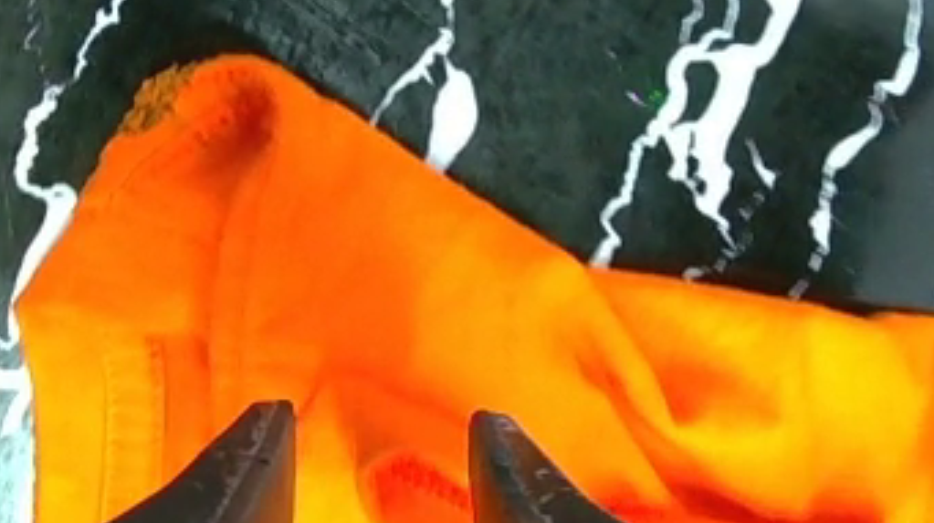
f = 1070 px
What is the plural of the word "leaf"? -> The plural of "leaf" is "leaves".
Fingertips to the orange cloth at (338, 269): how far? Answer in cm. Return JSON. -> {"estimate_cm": 4.2}
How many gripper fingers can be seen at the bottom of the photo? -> There are two gripper fingers in view.
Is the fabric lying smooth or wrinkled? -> Wrinkled, with some folds
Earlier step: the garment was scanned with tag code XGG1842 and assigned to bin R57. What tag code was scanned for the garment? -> The tag code scanned was XGG1842.
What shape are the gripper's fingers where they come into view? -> Tapered, with blunt tips
